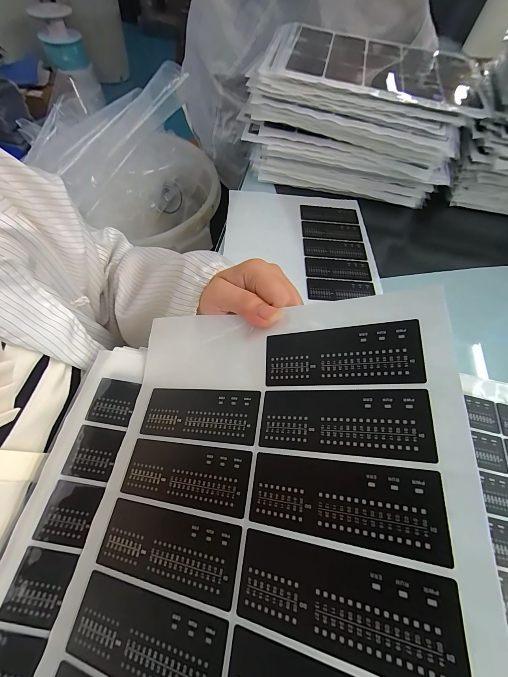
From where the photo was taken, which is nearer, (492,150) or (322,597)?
(322,597)

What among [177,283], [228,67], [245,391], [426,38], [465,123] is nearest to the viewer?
[245,391]

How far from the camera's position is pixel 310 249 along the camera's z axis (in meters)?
0.41

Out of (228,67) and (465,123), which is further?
(228,67)

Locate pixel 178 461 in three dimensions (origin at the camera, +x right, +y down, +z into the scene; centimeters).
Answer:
(-5.1, 8.3, 18.6)

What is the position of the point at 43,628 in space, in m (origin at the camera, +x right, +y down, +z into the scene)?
(-0.123, 0.170, 0.161)

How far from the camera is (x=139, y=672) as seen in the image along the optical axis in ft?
0.45

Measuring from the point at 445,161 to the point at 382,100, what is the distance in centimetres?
12.3

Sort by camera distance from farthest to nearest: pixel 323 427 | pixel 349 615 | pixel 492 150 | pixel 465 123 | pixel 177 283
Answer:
pixel 492 150 > pixel 465 123 > pixel 177 283 > pixel 323 427 > pixel 349 615

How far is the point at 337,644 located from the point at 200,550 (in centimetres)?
7.7

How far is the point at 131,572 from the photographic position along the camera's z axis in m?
0.16

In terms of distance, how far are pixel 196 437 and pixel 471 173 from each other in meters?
0.56

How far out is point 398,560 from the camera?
119 mm

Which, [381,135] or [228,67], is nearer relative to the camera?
[381,135]

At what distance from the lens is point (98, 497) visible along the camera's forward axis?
7.69 inches

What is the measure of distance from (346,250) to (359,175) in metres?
0.13

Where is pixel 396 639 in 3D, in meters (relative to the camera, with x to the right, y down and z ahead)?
(0.056, 0.118, 0.109)

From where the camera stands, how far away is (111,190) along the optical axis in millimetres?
684

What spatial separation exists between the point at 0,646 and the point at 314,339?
255 mm

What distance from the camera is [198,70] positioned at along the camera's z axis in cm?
73.3

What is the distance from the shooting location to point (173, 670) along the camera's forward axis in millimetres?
133

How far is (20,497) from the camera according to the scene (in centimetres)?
20.2

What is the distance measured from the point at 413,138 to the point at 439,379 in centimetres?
39.3
